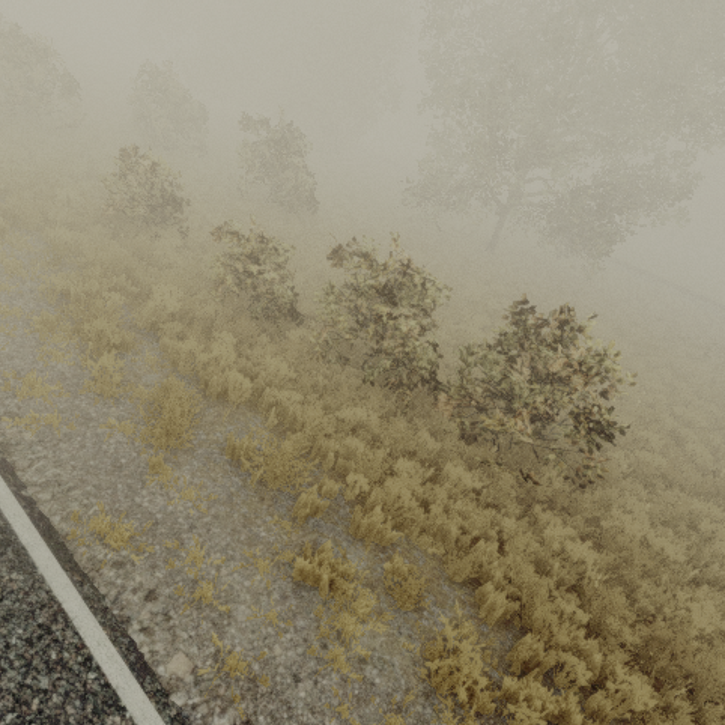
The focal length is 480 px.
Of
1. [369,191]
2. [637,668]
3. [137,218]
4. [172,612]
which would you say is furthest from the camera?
[369,191]

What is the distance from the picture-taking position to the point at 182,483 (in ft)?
19.5

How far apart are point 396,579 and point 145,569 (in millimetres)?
2710

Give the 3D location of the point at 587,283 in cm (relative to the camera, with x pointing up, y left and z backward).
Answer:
(448, -1277, -2845)

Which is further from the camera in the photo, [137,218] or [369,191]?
[369,191]

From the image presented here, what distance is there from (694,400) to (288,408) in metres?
13.3

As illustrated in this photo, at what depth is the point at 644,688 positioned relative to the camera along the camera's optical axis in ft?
17.2

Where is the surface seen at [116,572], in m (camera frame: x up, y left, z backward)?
(-2.10, 2.47, -4.63)

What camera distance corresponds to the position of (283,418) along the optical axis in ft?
26.3

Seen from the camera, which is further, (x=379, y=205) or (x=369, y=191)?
(x=369, y=191)

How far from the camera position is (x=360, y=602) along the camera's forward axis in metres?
5.21

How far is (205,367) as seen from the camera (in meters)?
8.48

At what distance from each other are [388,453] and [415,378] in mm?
1686

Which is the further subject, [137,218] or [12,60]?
[12,60]

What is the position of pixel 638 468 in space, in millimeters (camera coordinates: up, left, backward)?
(-2220, -5711, -10314)

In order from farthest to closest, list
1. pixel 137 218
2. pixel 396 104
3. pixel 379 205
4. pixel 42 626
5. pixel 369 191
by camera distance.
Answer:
1. pixel 396 104
2. pixel 369 191
3. pixel 379 205
4. pixel 137 218
5. pixel 42 626

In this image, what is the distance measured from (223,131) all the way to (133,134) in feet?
39.3

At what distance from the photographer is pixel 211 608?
4692 millimetres

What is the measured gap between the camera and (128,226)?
1224 centimetres

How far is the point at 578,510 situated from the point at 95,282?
950 centimetres

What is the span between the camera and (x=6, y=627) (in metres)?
3.74
